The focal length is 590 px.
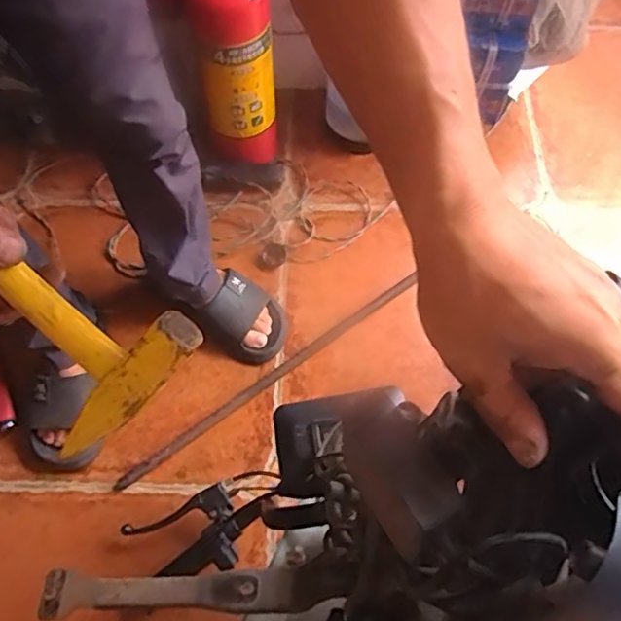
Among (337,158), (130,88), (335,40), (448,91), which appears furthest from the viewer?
(337,158)

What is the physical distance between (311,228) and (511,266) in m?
0.845

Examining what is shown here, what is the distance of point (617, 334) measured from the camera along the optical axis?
0.762ft

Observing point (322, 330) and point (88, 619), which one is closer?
point (88, 619)

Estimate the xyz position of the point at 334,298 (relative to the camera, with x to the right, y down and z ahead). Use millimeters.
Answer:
(42, -24, 1028)

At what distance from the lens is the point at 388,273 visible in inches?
41.65

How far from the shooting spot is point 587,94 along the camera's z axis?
4.059 ft

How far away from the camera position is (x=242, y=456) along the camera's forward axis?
920 mm

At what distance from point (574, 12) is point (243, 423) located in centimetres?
91.2

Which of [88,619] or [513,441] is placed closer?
[513,441]

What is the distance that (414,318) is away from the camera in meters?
1.042

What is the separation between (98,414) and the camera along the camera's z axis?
358mm

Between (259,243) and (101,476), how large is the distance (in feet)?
1.451

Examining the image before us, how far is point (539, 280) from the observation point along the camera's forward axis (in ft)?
0.781

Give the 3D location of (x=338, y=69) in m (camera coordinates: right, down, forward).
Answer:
(0.014, -0.121, 0.286)

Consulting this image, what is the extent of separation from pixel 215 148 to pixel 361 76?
86.1cm

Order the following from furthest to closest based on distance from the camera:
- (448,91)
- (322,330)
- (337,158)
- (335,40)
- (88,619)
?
(337,158) → (322,330) → (88,619) → (335,40) → (448,91)

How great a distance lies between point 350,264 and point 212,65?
16.07 inches

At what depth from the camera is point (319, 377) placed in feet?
3.143

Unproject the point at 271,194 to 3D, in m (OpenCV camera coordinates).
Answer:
(-0.072, -0.214, 1.071)

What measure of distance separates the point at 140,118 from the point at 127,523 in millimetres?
579

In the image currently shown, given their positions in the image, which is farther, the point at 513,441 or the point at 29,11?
the point at 29,11

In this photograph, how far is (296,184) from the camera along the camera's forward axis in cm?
109.6
